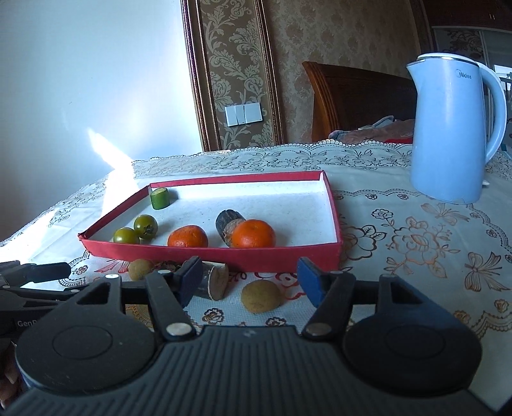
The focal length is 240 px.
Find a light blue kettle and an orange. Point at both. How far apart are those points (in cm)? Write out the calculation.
Light blue kettle: pixel (448, 176), depth ≈ 26.4 cm
Orange: pixel (251, 233), depth ≈ 22.6 cm
Gap across the image ≈ 30.6 cm
Depth gap = 26.4 - 22.6 = 3.8 cm
Distance = √(gap across the image² + depth gap²) = √(30.6² + 3.8²) = 30.8 cm
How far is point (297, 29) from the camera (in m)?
1.051
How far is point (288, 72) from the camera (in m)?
1.108
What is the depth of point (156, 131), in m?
0.919
